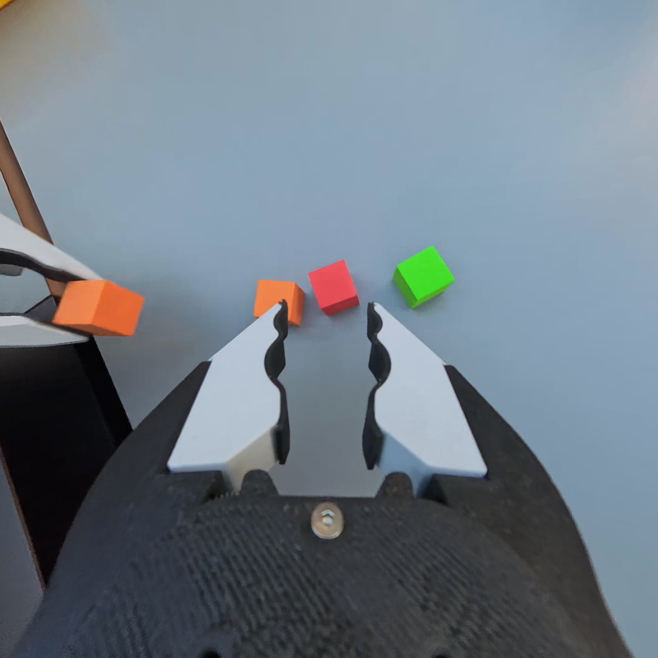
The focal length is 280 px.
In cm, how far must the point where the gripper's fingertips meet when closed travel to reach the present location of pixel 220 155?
17.7

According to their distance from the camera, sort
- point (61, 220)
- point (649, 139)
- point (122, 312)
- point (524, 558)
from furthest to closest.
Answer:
point (61, 220) → point (649, 139) → point (122, 312) → point (524, 558)

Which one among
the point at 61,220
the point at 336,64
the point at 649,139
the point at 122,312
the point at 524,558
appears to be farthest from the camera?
the point at 61,220

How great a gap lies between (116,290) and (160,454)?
0.426 feet

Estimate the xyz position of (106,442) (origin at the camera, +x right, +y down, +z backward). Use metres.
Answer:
(-0.172, 0.087, -0.213)

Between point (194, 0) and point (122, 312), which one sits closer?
point (122, 312)

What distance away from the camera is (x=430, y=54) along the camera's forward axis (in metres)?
0.212

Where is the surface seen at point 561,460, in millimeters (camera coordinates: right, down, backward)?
(140, 79, -166)

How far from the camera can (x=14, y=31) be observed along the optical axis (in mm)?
288

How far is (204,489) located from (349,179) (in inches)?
8.52

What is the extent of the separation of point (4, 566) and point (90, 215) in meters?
0.288

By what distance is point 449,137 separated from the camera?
0.663 ft

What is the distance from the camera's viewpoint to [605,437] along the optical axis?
0.163 metres

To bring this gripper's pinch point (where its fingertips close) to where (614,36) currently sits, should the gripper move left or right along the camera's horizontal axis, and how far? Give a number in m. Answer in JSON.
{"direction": "right", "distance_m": 0.199}

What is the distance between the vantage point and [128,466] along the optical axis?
62mm

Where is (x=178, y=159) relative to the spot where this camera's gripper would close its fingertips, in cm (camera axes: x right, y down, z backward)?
(-12.9, -13.1, -8.4)

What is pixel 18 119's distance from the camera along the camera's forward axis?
0.890 feet

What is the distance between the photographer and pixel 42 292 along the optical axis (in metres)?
0.241

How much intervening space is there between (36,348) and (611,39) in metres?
0.497

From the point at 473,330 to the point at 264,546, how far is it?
17.7cm

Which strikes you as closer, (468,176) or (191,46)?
(468,176)

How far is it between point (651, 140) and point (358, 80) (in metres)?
0.205

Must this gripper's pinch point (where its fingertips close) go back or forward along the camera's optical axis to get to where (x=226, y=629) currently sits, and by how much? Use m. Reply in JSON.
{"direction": "back", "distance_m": 0.114}

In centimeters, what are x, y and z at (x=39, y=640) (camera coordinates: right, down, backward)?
(-4.2, 4.5, -4.0)

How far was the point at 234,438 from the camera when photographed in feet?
0.224

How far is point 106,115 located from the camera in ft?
0.836

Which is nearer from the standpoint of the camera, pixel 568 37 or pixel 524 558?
pixel 524 558
